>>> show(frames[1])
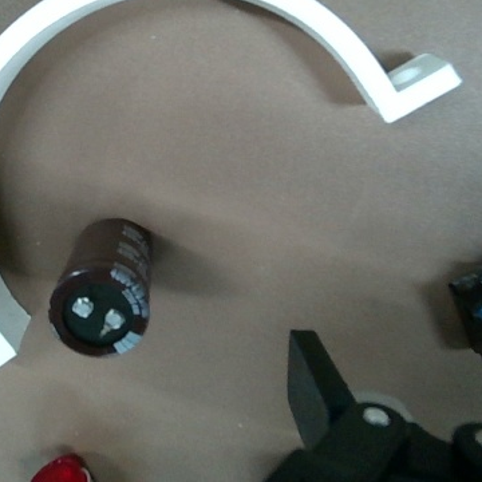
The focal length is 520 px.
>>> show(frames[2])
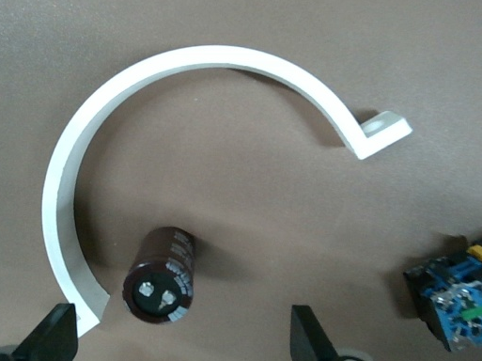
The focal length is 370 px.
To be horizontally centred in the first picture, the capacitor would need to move right.
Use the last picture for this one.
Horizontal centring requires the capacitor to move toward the right.
